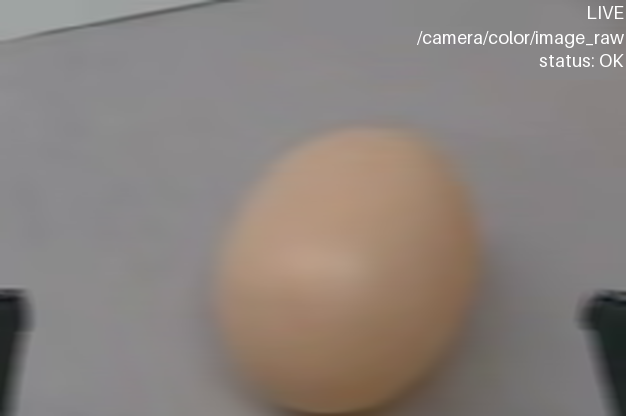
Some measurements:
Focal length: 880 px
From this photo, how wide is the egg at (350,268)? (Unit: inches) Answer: Roughly 1.7 inches
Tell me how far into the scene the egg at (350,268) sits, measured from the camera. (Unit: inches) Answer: Roughly 5.1 inches
